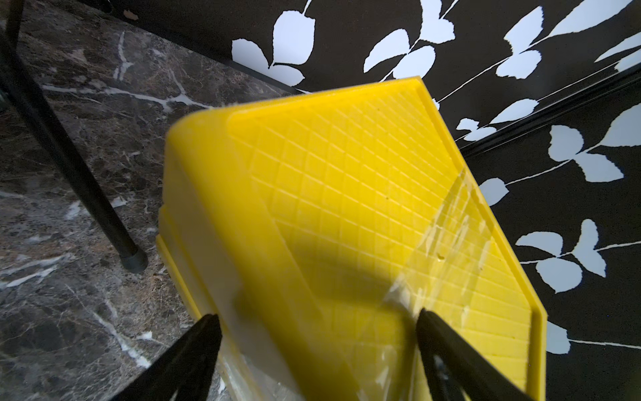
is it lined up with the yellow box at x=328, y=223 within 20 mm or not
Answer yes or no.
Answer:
no
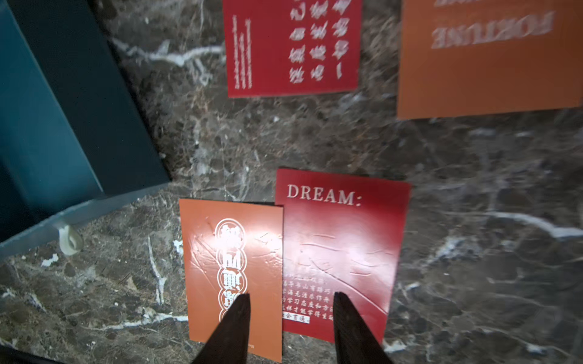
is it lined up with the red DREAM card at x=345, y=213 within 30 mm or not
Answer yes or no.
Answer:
no
